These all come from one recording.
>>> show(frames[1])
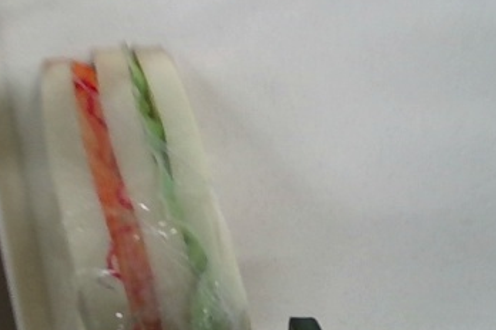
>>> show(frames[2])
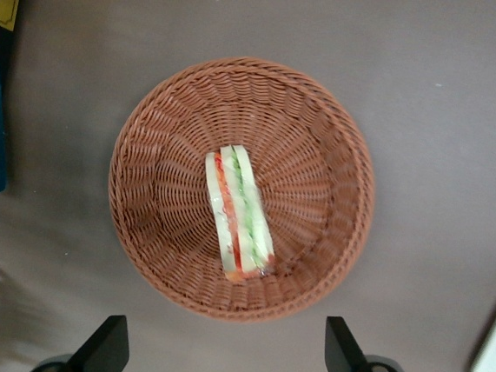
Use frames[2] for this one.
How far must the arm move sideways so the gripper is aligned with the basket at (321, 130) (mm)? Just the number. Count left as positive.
-88
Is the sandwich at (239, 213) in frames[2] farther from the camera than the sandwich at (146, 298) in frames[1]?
yes
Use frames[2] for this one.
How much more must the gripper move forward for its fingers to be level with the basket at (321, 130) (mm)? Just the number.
227
